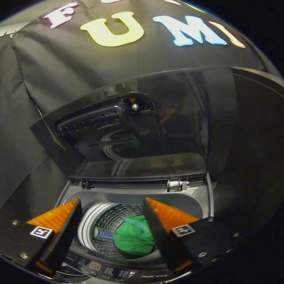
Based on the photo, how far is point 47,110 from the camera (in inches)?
21.63

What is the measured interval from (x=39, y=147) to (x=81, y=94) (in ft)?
1.313

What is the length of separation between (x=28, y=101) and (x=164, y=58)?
0.767m

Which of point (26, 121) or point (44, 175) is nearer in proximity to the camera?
point (26, 121)

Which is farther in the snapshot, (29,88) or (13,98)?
(29,88)

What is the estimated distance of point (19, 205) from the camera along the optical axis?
0.355 m

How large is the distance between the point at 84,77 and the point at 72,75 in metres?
0.071

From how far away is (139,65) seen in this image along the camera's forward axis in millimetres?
536

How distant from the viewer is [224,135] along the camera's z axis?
53.7cm

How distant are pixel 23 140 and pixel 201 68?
3.361 ft

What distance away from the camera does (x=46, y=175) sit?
54.5 cm

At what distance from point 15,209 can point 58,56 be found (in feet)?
3.209

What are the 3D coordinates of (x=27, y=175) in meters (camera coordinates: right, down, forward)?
(-0.581, 0.201, 0.451)

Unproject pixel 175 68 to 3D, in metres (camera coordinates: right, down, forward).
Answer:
(0.192, -0.422, 0.542)

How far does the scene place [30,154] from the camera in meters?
0.484

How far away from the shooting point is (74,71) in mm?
504

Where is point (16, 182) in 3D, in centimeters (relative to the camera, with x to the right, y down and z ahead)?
(-62.0, 23.4, 38.8)

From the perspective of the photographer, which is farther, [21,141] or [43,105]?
[43,105]

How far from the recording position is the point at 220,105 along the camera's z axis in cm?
53.1

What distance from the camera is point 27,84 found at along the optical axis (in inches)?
17.17

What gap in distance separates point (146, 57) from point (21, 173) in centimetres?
93.5
